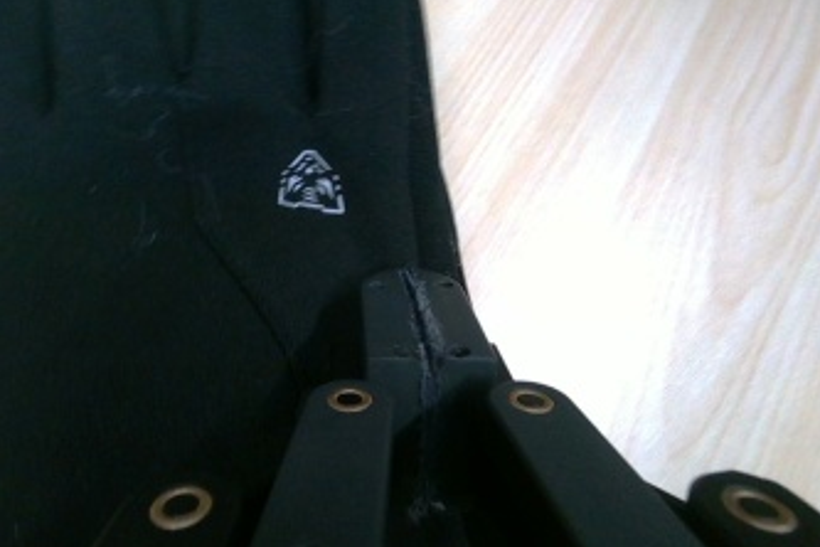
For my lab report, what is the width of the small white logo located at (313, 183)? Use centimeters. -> approx. 1.2 cm
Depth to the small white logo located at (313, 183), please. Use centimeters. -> approx. 11.6 cm
